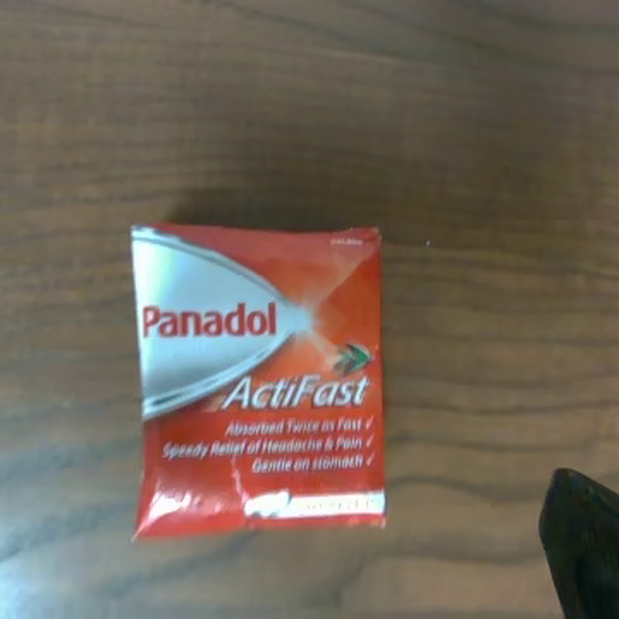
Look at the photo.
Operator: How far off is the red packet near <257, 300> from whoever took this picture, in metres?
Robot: 0.154 metres
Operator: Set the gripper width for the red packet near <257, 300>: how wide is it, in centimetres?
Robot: 6.6 centimetres
